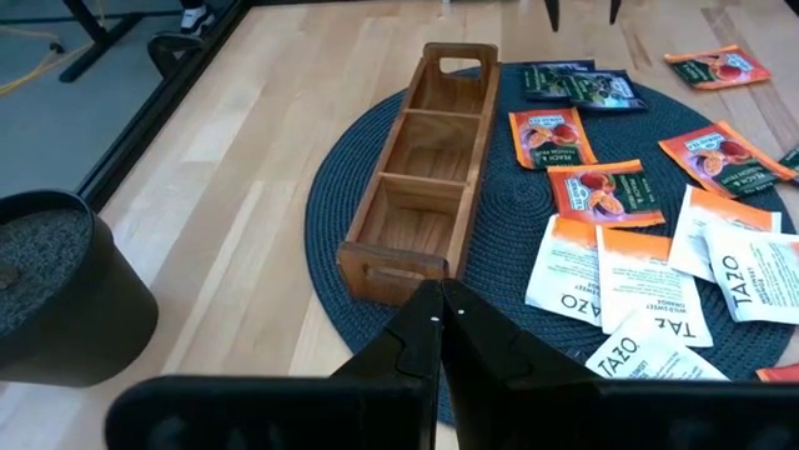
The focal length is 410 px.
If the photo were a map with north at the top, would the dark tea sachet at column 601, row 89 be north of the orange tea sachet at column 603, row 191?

yes

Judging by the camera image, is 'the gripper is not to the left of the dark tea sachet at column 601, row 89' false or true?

false

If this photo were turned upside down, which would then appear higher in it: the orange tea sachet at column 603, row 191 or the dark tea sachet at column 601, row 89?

the orange tea sachet

